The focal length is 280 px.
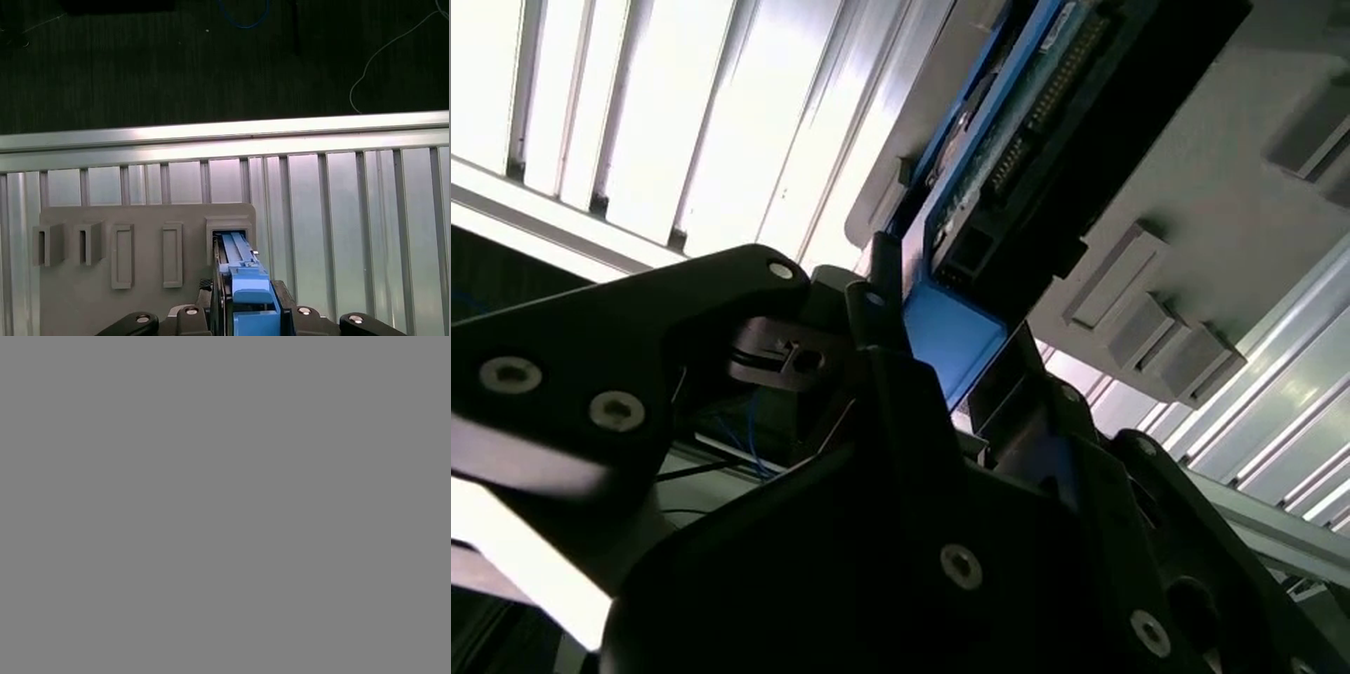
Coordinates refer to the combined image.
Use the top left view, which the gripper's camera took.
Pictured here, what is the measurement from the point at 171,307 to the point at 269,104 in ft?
3.187

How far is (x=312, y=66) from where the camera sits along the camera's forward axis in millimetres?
1131

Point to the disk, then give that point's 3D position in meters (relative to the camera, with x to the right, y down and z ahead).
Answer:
(239, 256), at (0.009, 0.051, 0.169)

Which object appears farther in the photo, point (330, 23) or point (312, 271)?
point (330, 23)

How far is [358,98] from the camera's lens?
3.737ft

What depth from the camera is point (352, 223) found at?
28.2cm

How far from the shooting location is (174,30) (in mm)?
1106

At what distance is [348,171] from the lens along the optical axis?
28.3cm

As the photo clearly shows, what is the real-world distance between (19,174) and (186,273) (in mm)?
190

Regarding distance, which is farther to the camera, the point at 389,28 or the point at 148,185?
the point at 389,28

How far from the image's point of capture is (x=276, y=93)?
3.674ft

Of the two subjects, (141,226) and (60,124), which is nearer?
(141,226)

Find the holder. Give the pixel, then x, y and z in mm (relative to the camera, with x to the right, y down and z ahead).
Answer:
(140, 224), at (-80, 50, 263)

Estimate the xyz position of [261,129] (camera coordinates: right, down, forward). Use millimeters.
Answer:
(37, -42, 279)

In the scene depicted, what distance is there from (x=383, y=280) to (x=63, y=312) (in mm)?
318

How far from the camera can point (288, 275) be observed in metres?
0.278

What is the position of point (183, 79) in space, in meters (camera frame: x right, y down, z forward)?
(-0.162, -0.368, 1.103)

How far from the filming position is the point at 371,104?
44.95 inches

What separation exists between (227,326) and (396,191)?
0.249m
